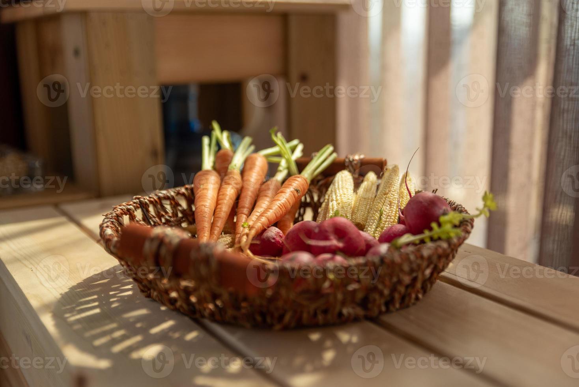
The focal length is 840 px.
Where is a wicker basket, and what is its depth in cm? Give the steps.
Pixel: (274, 281)
Edge pixels: (106, 249), (433, 281)
Apparent span = √((433 - 106)² + (281 - 249)²) = 329 px
Real span ≈ 27.5 cm
Depth = focal length · real span / apparent span = 840 · 27.5 / 329 = 70.2 cm
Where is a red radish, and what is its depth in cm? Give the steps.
Pixel: (337, 237)
Edge pixels: (311, 235), (363, 240)
Apparent span = √((363 - 311)² + (240 - 235)²) = 52 px
Real span ≈ 4.6 cm
Depth = focal length · real span / apparent span = 840 · 4.6 / 52 = 74.3 cm
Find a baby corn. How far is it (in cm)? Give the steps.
Pixel: (384, 203)
Edge pixels: (374, 237), (395, 165)
Apparent span = √((395 - 374)² + (237 - 165)²) = 75 px
Real span ≈ 7.6 cm
Depth = focal length · real span / apparent span = 840 · 7.6 / 75 = 85.1 cm
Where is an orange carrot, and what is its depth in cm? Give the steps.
Pixel: (289, 188)
Edge pixels: (243, 250), (328, 144)
Apparent span = √((328 - 243)² + (250 - 144)²) = 136 px
Real span ≈ 14.6 cm
Depth = focal length · real span / apparent span = 840 · 14.6 / 136 = 90.2 cm
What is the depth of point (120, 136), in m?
1.228
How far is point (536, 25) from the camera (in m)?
1.096
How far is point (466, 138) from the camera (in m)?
1.275
